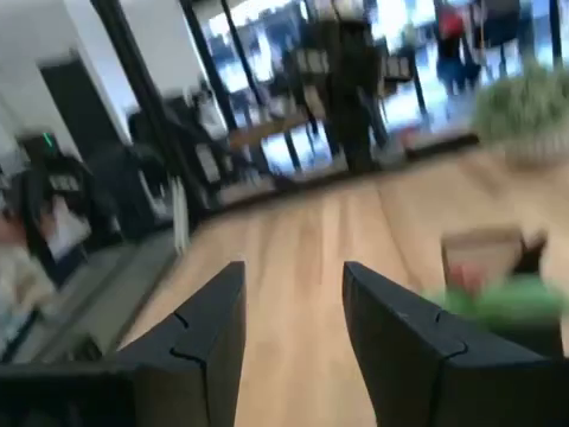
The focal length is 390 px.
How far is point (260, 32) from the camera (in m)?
2.702
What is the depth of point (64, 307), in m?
2.948
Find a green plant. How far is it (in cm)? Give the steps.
Position in the image: (526, 101)
Opposite edges: (523, 70), (543, 131)
Size in the image = √((543 - 523)² + (131 - 70)²) = 64 px
True size ≈ 9.1 cm
Depth = focal length × true size / size in the image = 390 × 9.1 / 64 = 55.5 cm
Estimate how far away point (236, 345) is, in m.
0.084
